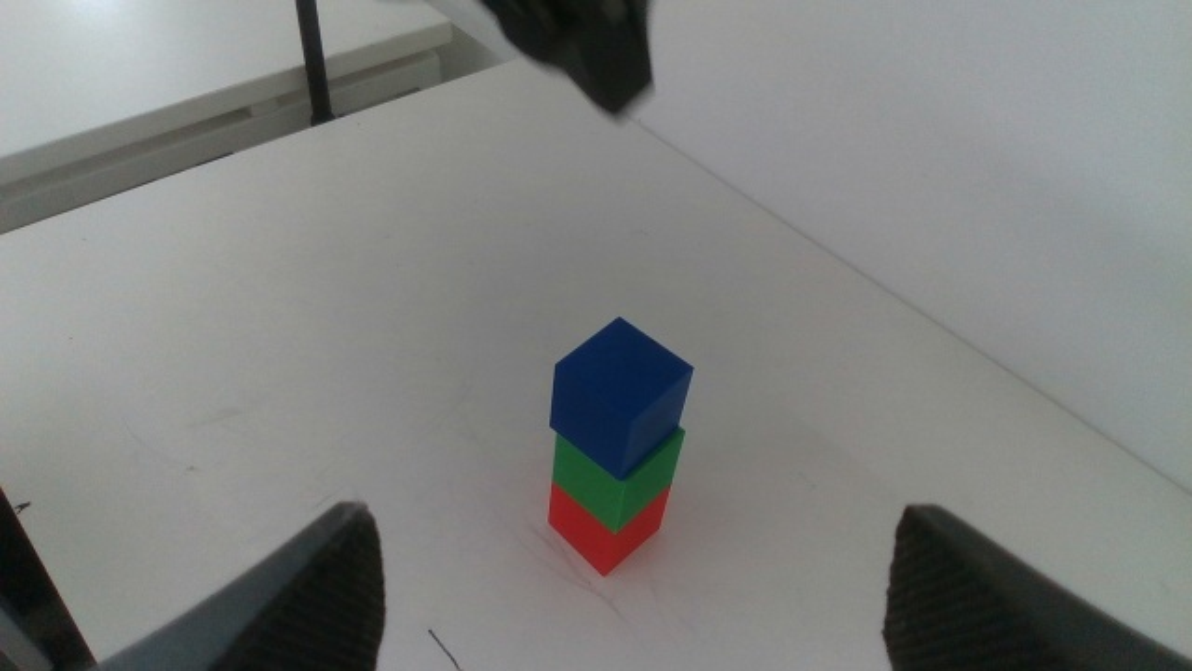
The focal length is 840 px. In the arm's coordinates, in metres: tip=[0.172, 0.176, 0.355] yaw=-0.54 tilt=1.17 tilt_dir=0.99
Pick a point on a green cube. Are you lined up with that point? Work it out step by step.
Green cube: at (609, 496)
Spot straight below the gripper: below the image
Offset right in the image ≈ 0.028 m
Offset up in the image ≈ 0.195 m
Image right, in the arm's axes = (cos(yaw), sin(yaw)) = (cos(-0.54), sin(-0.54)) = (0.858, -0.514)
Image up, in the arm's axes = (-sin(yaw), cos(yaw)) = (0.514, 0.858)
Move = offset right · image right + offset up · image up = 0.028 · (0.858, -0.514) + 0.195 · (0.514, 0.858) = (0.124, 0.153) m
Target = tip + move = (0.172, 0.176) + (0.124, 0.153) = (0.296, 0.329) m
Length of the move = √(0.124² + 0.153²) = 0.197 m
Lined up (within 0.02 m)? 0.197 ≥ 0.02, so no
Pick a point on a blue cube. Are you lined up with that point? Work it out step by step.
Blue cube: at (623, 381)
Spot straight below the gripper: below the image
Offset right in the image ≈ 0.025 m
Offset up in the image ≈ 0.210 m
Image right, in the arm's axes = (cos(yaw), sin(yaw)) = (cos(-0.54), sin(-0.54)) = (0.858, -0.514)
Image up, in the arm's axes = (-sin(yaw), cos(yaw)) = (0.514, 0.858)
Move = offset right · image right + offset up · image up = 0.025 · (0.858, -0.514) + 0.210 · (0.514, 0.858) = (0.129, 0.167) m
Target = tip + move = (0.172, 0.176) + (0.129, 0.167) = (0.301, 0.343) m
Length of the move = √(0.129² + 0.167²) = 0.211 m
Lined up (within 0.02 m)? 0.211 ≥ 0.02, so no
